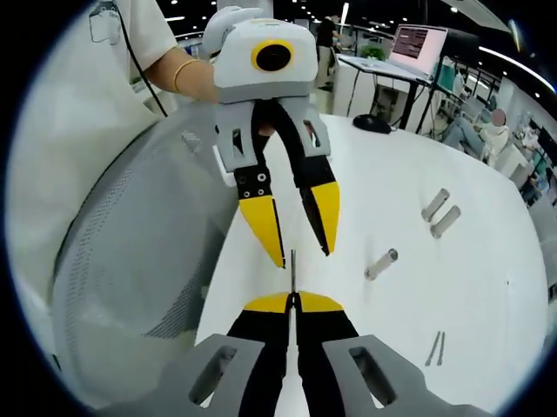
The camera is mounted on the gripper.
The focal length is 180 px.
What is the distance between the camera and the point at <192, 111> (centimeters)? Roughly 22.4 cm
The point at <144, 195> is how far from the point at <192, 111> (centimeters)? Roughly 14.5 cm
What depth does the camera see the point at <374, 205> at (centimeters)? Roughly 27.4 cm
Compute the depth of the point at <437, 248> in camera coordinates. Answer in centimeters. Roughly 22.1 cm
